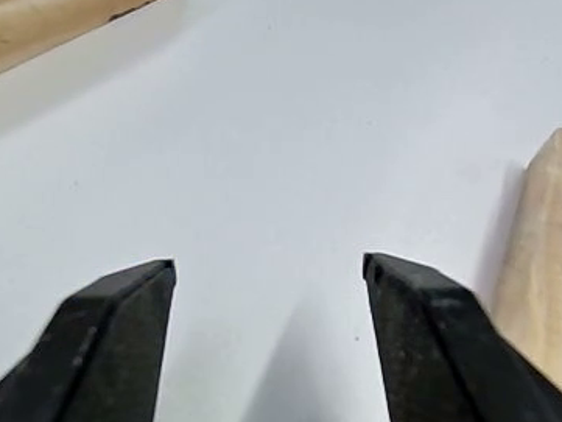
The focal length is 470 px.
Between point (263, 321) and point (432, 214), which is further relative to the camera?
point (432, 214)

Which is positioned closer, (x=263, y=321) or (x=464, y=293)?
(x=464, y=293)

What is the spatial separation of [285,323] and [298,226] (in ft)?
0.120

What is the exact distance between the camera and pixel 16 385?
0.202ft

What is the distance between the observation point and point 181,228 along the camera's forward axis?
14.8 cm

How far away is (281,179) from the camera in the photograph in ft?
0.559

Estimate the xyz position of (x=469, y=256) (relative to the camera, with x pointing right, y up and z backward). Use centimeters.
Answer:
(6.6, -1.6, -16.5)

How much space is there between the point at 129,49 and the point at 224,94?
1.81 inches

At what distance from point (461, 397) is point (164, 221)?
11.0 cm

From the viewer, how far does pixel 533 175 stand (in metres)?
0.189

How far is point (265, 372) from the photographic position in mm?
123

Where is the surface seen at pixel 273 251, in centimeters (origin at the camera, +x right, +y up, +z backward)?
(-0.2, -1.3, -15.0)

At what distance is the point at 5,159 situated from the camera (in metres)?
0.150

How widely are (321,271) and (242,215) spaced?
32mm

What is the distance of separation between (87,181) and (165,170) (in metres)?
0.025

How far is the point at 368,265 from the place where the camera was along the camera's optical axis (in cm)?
9.2

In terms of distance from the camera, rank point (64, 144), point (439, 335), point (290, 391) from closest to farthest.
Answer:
point (439, 335) < point (290, 391) < point (64, 144)

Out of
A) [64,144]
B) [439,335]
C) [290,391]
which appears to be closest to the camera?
[439,335]

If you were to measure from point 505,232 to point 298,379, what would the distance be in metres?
0.102

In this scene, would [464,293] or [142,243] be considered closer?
[464,293]

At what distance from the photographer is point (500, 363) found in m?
0.060

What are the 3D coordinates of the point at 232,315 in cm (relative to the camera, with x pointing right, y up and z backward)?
(-1.3, -2.9, -13.1)

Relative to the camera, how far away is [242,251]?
147 mm
